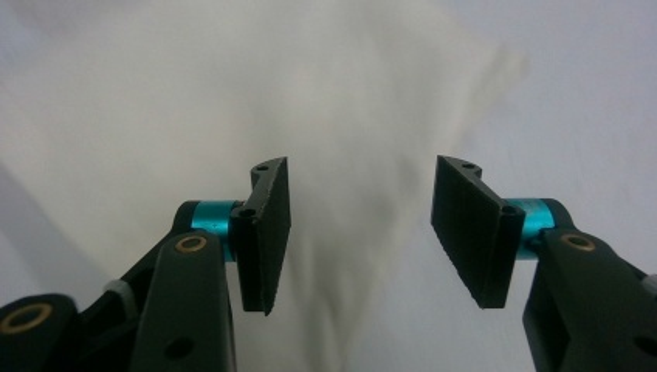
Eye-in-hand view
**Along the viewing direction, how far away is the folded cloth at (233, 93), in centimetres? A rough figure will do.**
17 centimetres

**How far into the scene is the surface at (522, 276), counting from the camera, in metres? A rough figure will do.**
0.15 metres

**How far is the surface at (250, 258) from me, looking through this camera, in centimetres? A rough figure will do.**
8 centimetres

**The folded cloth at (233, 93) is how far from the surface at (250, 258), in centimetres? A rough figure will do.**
12 centimetres

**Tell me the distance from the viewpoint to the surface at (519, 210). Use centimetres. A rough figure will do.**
8 centimetres

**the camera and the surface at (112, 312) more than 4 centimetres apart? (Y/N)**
Y

